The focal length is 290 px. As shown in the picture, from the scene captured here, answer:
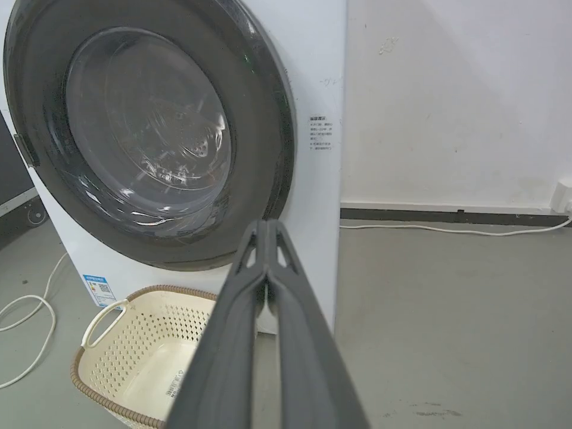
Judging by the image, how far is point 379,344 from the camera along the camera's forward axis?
0.655 meters

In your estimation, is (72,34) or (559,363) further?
(559,363)

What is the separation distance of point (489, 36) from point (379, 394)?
0.883 metres

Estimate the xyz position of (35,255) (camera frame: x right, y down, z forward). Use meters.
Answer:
(-0.942, 0.157, 1.001)

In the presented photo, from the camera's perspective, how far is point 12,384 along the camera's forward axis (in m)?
0.576

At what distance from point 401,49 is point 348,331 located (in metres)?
0.746

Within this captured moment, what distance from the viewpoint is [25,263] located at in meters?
0.958

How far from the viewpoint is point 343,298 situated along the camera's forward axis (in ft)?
2.531

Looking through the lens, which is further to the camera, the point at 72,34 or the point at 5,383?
the point at 5,383

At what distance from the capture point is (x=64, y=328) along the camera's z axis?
0.708 m

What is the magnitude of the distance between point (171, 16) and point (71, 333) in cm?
77.4

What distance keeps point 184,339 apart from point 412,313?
54.2cm

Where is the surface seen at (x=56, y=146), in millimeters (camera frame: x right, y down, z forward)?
(-404, -120, 473)

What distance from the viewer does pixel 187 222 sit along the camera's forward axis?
19.62 inches

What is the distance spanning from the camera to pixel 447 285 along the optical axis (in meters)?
0.794

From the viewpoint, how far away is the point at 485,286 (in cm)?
78.4

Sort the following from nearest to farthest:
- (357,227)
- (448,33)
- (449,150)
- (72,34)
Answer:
1. (72,34)
2. (448,33)
3. (449,150)
4. (357,227)

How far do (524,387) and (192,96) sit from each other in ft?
2.567

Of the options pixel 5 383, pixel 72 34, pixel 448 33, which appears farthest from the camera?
pixel 448 33

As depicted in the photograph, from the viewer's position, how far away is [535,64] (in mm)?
771

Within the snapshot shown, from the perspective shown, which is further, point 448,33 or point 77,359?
point 448,33

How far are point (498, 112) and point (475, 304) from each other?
20.74 inches

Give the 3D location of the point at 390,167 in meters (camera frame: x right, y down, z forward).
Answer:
(0.332, -0.150, 0.965)
